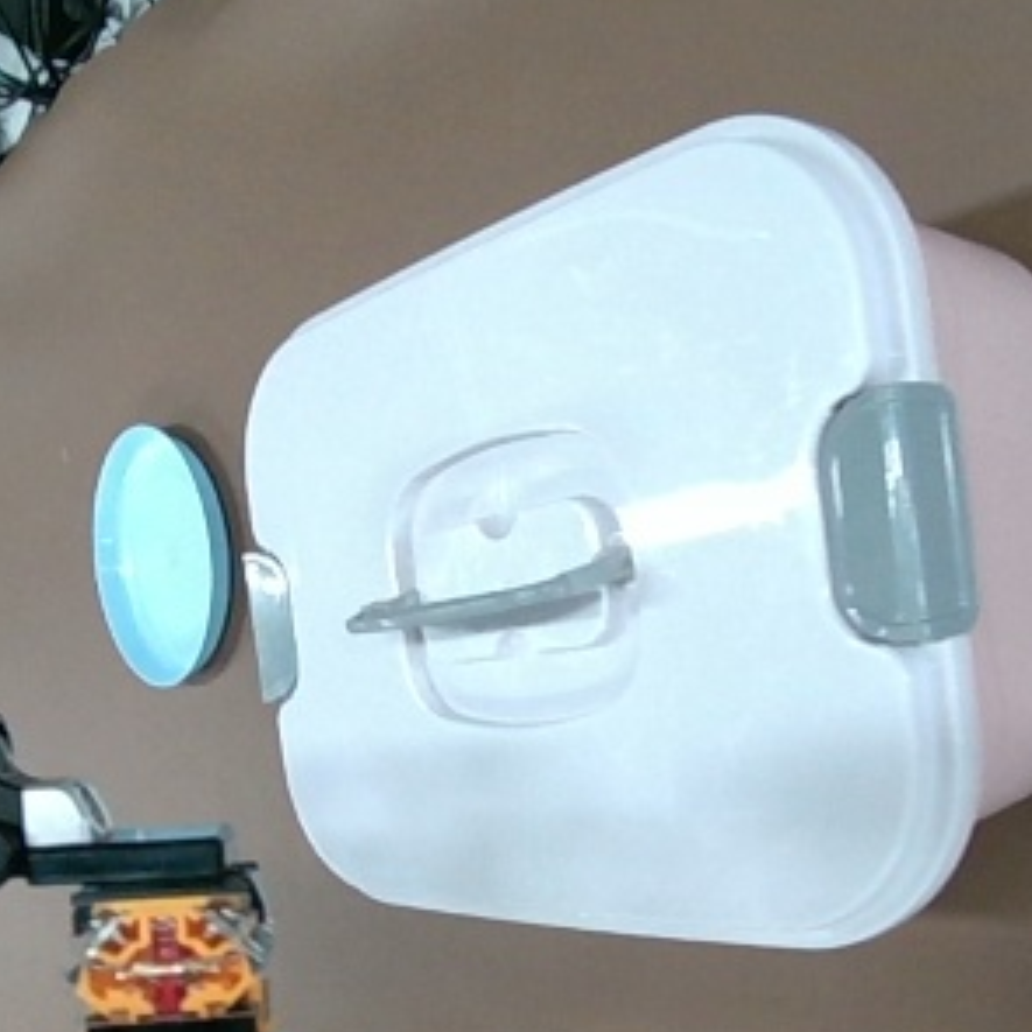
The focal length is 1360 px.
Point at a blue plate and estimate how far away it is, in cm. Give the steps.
Pixel: (162, 522)
Edge pixels: (164, 432), (164, 687)
Apparent size = 687 − 432 = 255 px
True size ≈ 18.5 cm
Distance = focal length × true size ÷ apparent size = 1360 × 18.5 ÷ 255 = 98.7 cm
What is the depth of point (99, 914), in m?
0.238
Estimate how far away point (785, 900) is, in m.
0.387
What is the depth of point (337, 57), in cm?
75.5
